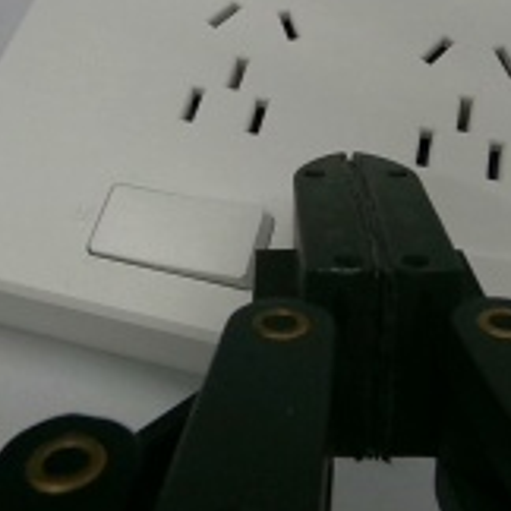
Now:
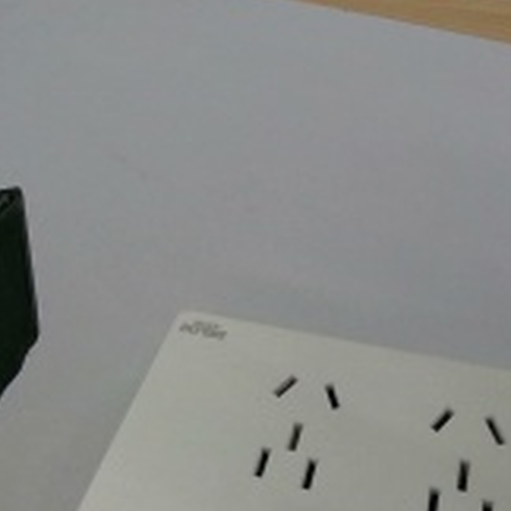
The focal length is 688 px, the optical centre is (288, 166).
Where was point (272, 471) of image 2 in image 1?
[207, 114]
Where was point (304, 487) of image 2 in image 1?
[250, 132]
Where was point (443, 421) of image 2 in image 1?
[438, 52]
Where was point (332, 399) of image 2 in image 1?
[288, 28]
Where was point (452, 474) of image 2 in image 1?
[450, 113]
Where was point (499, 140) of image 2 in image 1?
out of view
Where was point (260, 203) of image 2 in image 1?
out of view
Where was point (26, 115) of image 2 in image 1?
out of view
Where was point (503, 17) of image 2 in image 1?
out of view
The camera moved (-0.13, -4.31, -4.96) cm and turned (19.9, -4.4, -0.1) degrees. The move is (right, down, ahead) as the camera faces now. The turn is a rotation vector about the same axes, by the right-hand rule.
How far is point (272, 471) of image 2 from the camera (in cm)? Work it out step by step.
Same point in image 1: (207, 114)
Lens distortion: small
With the camera's turn undone = (207, 114) rotated by (-19.9, 4.4, 0.1) degrees = (259, 357)
Parallax in y = 357 − 471 = -114 px
Pixels from centre = 357 − 166 = 191 px
Depth = (focal length × move down − pixels from centre × move ahead) / parallax = (688 × (-4.31) − 191 × (-4.96)) / (-114) = (-2965.28 − (-947.36)) / (-114) = -2017.92 / (-114) = 17.7 cm
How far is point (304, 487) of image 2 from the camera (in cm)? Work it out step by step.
Same point in image 1: (250, 132)
Lens distortion: small
With the camera's turn undone = (250, 132) rotated by (-19.9, 4.4, 0.1) degrees = (303, 377)
Parallax in y = 377 − 487 = -110 px
Pixels from centre = 377 − 166 = 211 px
Depth = (focal length × move down − pixels from centre × move ahead) / parallax = (688 × (-4.31) − 211 × (-4.96)) / (-110) = (-2965.28 − (-1046.56)) / (-110) = -1918.72 / (-110) = 17.4 cm
